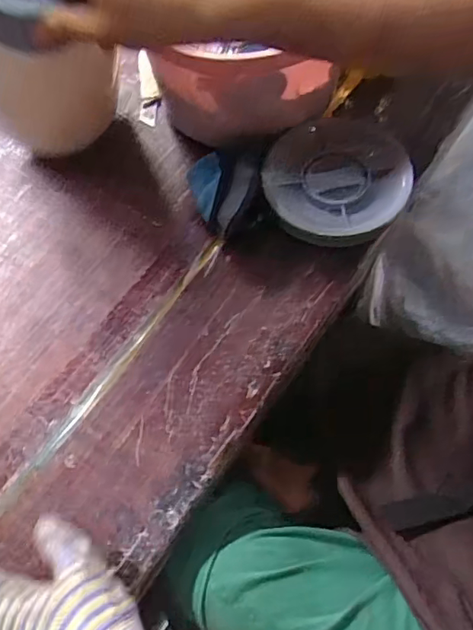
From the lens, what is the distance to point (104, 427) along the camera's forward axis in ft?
1.535

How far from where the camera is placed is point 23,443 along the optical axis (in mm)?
469

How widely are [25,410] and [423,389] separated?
38.0 centimetres

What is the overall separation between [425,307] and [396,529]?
0.946 ft

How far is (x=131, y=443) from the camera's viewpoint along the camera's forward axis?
461mm

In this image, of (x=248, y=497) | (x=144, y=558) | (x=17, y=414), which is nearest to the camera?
(x=144, y=558)

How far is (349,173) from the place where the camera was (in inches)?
20.78

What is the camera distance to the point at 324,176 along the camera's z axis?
1.727ft

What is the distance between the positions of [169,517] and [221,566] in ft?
0.201

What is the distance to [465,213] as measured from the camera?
2.167 feet

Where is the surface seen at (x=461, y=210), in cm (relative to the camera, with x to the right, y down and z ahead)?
(27.2, -12.6, 66.0)

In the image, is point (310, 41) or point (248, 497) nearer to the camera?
point (310, 41)

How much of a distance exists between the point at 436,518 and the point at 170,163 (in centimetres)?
43.4

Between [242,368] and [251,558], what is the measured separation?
0.506ft

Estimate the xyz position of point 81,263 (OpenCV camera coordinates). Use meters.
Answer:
(-0.154, -0.051, 0.536)

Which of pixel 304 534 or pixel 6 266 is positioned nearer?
pixel 304 534

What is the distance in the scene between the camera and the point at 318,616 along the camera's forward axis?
0.431 metres

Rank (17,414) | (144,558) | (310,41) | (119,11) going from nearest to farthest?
(119,11) < (310,41) < (144,558) < (17,414)

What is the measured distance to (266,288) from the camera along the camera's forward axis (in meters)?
0.512

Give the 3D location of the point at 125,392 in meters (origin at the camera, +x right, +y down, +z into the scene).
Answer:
(-0.097, 0.068, 0.480)

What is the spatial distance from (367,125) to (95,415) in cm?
38.5

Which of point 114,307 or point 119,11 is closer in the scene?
point 119,11

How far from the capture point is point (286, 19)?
0.360 metres
